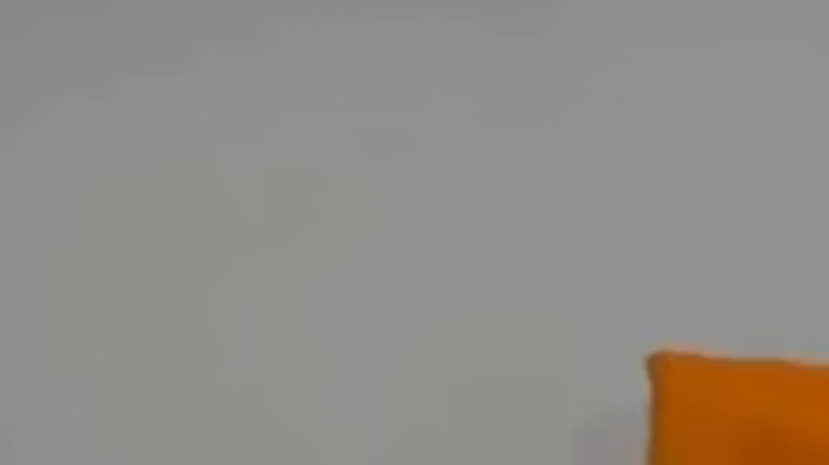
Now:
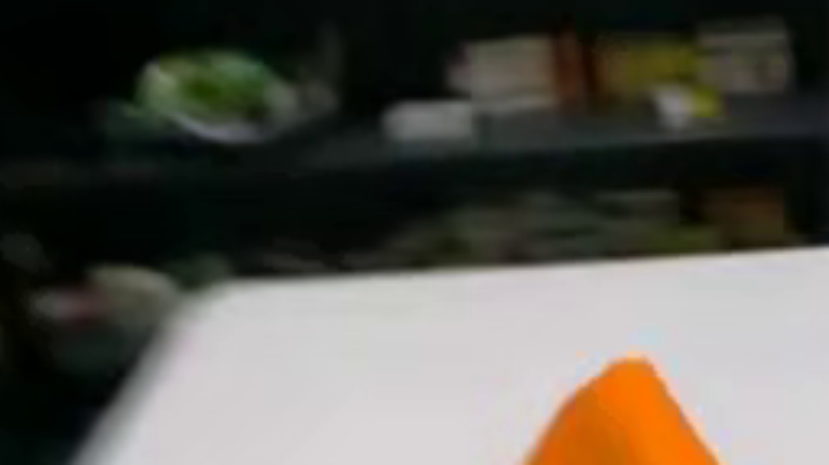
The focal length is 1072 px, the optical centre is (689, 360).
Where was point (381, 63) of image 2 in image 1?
out of view
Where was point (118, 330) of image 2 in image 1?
out of view
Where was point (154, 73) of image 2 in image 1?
out of view
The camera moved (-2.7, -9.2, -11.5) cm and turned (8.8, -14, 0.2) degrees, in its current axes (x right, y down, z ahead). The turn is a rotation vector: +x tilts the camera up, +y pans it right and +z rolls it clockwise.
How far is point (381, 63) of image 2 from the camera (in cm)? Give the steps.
In image 1: out of view, so can't triangulate
Depth by eye ≈ 180.7 cm
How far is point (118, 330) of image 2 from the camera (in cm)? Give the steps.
In image 1: out of view, so can't triangulate
Depth by eye ≈ 181.6 cm
